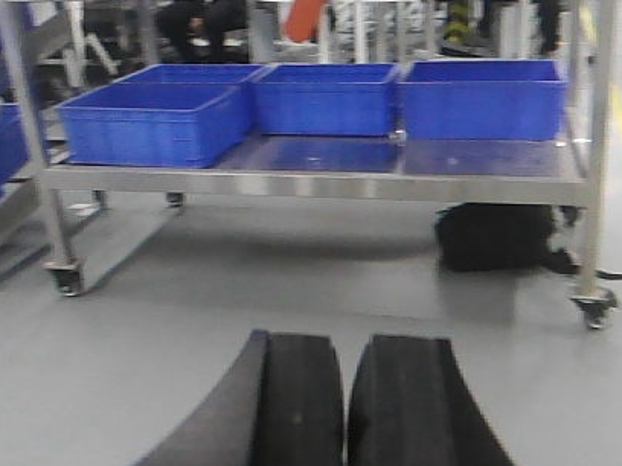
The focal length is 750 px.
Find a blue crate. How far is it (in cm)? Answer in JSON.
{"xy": [455, 99], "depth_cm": 208.4}
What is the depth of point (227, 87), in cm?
226.9
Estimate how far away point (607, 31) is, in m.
1.68
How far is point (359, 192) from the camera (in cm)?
190.3
